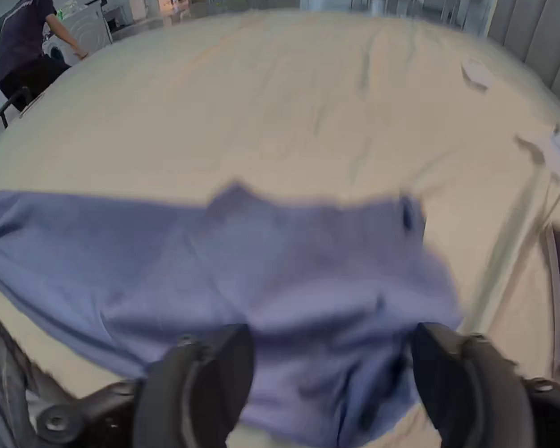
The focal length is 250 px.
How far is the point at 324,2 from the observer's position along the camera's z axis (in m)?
3.318

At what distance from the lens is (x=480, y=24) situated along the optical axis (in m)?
1.773

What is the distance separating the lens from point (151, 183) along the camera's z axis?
0.248 meters

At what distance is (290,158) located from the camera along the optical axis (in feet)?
0.798

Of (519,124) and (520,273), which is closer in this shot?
(520,273)

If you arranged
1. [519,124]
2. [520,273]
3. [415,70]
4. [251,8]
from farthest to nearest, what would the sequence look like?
[251,8] → [415,70] → [519,124] → [520,273]

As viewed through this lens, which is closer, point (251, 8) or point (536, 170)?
point (536, 170)

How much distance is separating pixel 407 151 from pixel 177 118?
293mm

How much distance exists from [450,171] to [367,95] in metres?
0.162

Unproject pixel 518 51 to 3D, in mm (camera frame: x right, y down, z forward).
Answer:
(689, -543, 402)

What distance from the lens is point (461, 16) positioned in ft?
7.506

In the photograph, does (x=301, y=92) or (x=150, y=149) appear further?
(x=301, y=92)

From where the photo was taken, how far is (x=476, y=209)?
18.4 centimetres

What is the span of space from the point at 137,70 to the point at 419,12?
4968mm

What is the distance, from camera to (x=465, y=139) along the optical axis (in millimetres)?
239

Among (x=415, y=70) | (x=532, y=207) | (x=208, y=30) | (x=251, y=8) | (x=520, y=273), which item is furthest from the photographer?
(x=251, y=8)

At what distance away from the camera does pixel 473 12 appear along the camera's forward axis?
1.897 metres

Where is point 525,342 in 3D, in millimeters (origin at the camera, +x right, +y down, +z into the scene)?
(178, 95, 113)

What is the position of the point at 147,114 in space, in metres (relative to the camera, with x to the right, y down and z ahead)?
(-0.207, -0.159, 0.334)

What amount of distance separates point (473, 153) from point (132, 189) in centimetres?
38.2

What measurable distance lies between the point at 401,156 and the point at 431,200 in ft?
0.197

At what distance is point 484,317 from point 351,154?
7.45 inches

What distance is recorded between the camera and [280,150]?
25.1 centimetres
